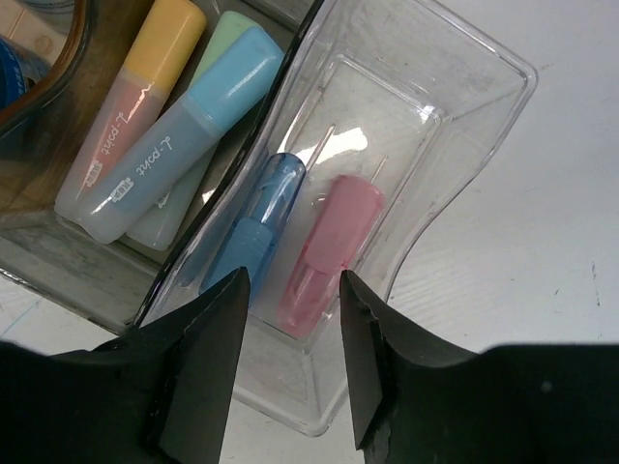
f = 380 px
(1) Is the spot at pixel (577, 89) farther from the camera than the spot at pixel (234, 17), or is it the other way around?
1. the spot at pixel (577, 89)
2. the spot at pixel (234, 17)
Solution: 1
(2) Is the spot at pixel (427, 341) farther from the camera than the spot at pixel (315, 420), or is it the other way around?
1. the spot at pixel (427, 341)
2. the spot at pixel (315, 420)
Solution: 2
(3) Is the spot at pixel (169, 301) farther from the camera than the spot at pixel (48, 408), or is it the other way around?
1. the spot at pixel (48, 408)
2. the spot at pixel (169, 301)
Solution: 2
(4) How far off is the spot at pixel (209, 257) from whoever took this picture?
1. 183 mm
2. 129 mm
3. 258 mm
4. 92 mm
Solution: 1
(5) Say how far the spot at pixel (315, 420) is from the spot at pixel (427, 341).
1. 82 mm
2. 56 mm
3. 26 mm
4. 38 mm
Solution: 1
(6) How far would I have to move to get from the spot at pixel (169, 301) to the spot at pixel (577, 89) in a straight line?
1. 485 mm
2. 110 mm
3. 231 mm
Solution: 3
